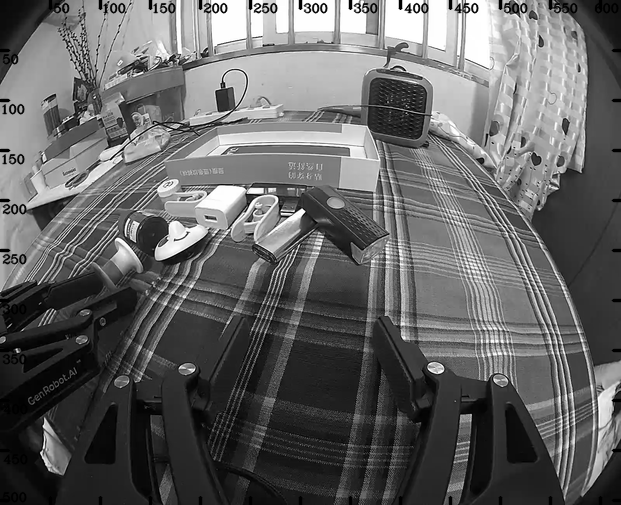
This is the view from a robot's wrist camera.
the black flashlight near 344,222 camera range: 153 millimetres.
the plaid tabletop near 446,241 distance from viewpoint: 174 millimetres.
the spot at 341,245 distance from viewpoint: 163 millimetres.
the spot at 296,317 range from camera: 130 millimetres.
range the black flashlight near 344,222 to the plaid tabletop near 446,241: 94 millimetres.
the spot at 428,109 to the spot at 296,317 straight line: 371 millimetres.
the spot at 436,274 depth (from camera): 149 millimetres.
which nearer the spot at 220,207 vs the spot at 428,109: The spot at 220,207.
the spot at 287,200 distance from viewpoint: 200 millimetres.
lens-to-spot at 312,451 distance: 79 millimetres.
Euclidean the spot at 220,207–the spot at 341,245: 98 millimetres.
